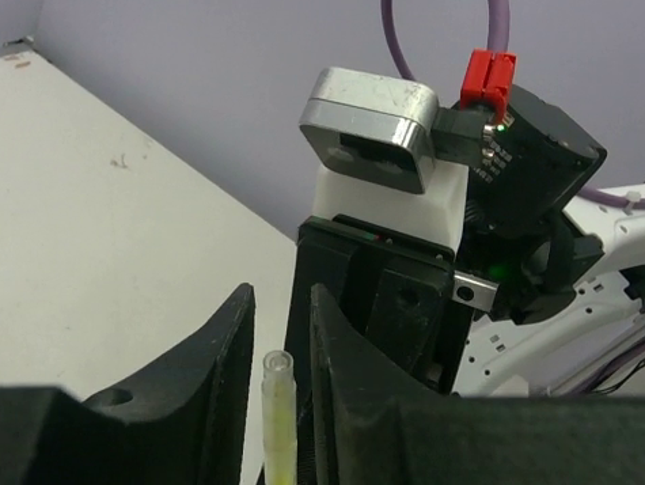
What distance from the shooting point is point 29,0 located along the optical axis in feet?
2.646

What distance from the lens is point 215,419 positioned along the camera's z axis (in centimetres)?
9.5

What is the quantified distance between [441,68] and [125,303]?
0.485 m

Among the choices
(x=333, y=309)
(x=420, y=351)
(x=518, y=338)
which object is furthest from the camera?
(x=518, y=338)

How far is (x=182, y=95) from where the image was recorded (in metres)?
0.828

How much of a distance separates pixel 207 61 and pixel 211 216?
0.776ft

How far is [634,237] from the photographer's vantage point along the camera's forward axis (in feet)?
1.192

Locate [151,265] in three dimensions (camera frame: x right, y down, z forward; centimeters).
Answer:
(-21.2, 2.8, 64.9)

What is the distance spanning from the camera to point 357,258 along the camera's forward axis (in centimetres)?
19.3

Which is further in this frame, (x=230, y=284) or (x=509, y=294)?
(x=230, y=284)

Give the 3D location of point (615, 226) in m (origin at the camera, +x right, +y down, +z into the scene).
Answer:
(0.196, -0.011, 0.358)

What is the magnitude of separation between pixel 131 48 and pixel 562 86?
0.632 m

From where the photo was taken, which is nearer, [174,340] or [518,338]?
[518,338]

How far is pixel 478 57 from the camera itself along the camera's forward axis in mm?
173

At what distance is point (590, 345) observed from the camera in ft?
2.598

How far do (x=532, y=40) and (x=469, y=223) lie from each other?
485mm

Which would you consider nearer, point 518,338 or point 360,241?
point 360,241

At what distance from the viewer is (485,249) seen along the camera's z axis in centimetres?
27.7

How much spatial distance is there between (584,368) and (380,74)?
523 millimetres

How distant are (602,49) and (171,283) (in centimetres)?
58.0

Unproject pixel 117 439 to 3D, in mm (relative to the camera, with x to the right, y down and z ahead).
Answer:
(-18, 17, 46)

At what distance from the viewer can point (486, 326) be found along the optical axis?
0.513 m

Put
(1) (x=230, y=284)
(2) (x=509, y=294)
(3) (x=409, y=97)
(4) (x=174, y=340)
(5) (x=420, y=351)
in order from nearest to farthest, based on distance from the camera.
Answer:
(3) (x=409, y=97)
(5) (x=420, y=351)
(2) (x=509, y=294)
(4) (x=174, y=340)
(1) (x=230, y=284)
